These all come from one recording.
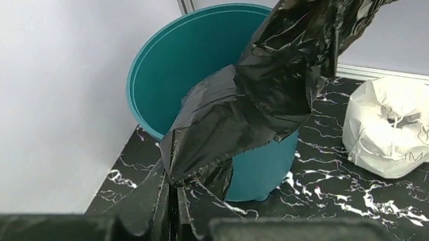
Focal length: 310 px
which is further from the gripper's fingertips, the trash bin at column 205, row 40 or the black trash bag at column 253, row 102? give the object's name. The trash bin.
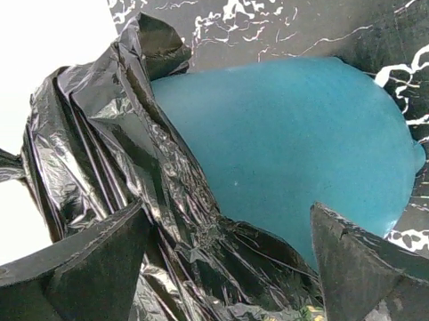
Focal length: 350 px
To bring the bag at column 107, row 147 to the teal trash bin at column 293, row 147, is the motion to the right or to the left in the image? Right.
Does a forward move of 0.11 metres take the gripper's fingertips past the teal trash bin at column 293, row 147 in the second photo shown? Yes.
